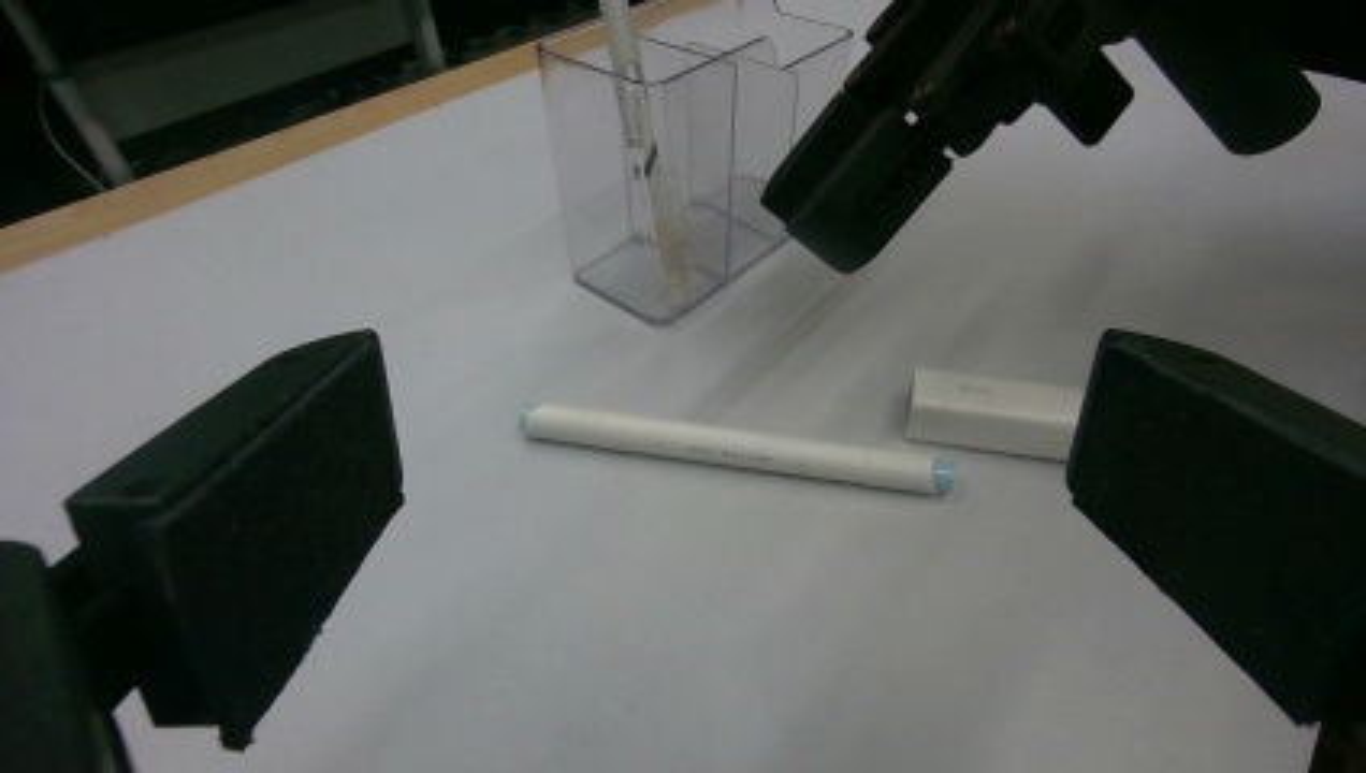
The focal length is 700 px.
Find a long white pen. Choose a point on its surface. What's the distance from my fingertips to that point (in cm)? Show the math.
Where the fingertips would meet: at (745, 399), depth ≈ 11.2 cm
Long white pen: at (897, 471), depth ≈ 22.5 cm
Ahead = object depth - fingertip depth = 22.5 - 11.2 = 11.3 cm
Right of the fingertips ≈ 5.9 cm
Down from the fingertips ≈ 2.5 cm
Total distance = √(ahead² + right² + down²) = √(11.3² + 5.9² + 2.5²) = 13.0 cm
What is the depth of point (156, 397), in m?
0.27
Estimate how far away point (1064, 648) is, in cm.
19.1
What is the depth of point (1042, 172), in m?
0.38
